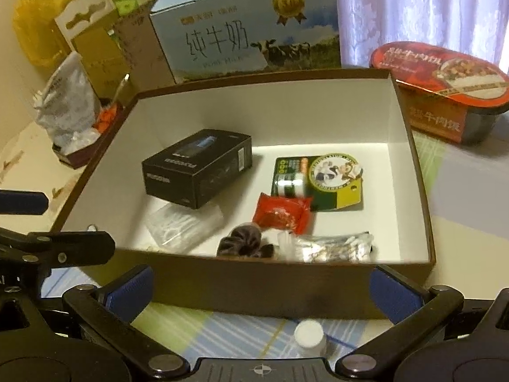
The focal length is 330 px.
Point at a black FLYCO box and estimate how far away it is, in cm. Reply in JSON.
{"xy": [199, 168], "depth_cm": 34.3}
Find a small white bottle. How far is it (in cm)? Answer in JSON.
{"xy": [310, 338], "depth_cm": 24.6}
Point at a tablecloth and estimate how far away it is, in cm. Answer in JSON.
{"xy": [484, 236], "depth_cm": 30.3}
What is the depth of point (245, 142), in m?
0.415
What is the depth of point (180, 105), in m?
0.430
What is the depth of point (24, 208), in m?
0.208
